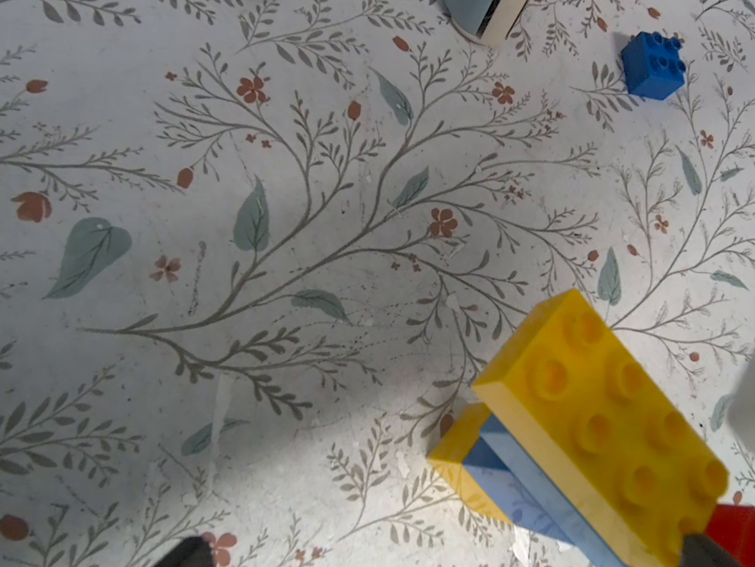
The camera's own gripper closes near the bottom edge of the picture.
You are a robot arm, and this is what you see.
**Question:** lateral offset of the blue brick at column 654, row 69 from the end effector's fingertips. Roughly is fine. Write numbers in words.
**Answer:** Fourteen centimetres right.

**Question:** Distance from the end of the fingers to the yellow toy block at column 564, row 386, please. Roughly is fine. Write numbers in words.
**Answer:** Five centimetres.

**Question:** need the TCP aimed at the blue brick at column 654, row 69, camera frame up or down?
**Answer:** Up.

